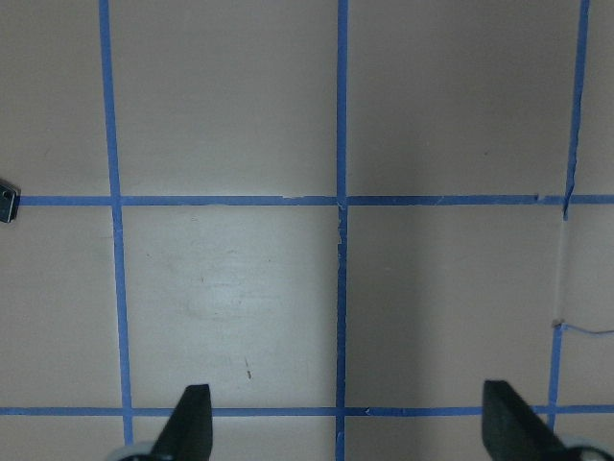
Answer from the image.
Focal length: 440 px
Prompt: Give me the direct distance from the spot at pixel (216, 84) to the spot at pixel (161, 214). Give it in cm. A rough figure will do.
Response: about 15 cm

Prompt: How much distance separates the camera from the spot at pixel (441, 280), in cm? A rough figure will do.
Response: about 49 cm

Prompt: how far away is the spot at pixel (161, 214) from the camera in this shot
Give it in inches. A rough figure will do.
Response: about 19 in

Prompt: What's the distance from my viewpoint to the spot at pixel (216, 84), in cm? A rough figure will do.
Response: about 46 cm

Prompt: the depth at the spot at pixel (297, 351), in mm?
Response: about 498 mm

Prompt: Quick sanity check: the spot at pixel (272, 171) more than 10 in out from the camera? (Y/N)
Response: Y

